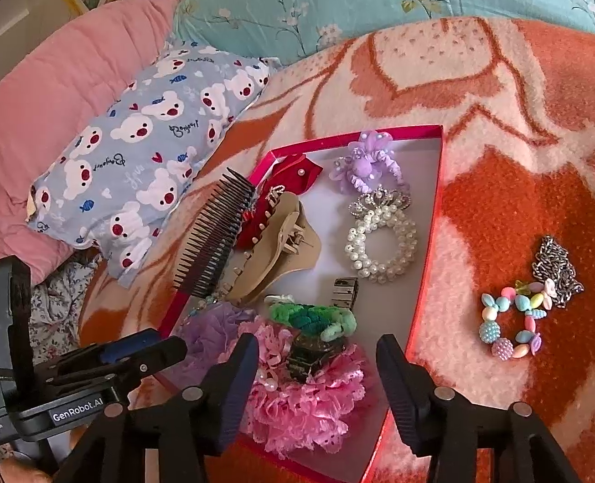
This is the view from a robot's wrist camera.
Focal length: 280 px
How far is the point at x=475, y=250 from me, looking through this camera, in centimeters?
The picture puts the point at x=475, y=250 at a depth of 16.6 cm.
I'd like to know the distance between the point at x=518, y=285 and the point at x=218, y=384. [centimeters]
A straight line from the point at x=518, y=285 to the point at x=218, y=384 would be 17.8 cm long.
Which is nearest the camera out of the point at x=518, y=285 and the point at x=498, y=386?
Depth-wise, of the point at x=518, y=285 and the point at x=498, y=386, the nearer is the point at x=498, y=386.
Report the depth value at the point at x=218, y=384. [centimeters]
The estimated depth of the point at x=218, y=384 from the camera is 8.0 cm.
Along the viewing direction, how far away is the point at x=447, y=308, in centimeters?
The point at x=447, y=308 has a depth from the camera of 15.1 cm.
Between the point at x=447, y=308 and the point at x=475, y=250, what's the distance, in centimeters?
A string stretched from the point at x=447, y=308 to the point at x=475, y=250 would measure 5.0 cm.
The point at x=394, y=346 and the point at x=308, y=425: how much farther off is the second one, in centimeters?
Measured from the camera, the point at x=308, y=425 sits behind the point at x=394, y=346 by 2.2 cm.
